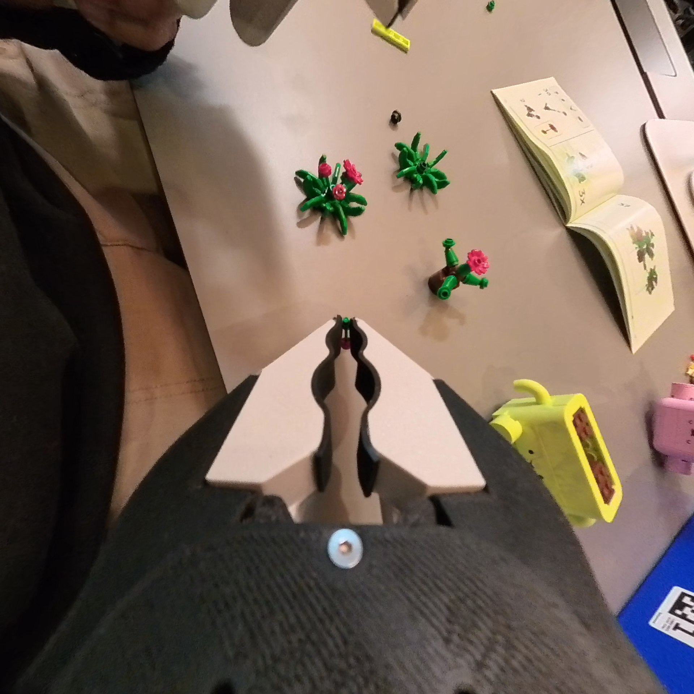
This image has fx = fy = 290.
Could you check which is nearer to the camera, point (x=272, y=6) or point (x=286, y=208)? Point (x=272, y=6)
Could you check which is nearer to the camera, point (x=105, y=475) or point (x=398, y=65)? Point (x=105, y=475)
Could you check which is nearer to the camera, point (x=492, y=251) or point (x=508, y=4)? Point (x=492, y=251)
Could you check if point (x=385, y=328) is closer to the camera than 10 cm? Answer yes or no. No
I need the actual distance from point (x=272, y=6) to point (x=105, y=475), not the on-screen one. 19.9 cm
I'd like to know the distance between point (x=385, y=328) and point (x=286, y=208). 9.2 cm
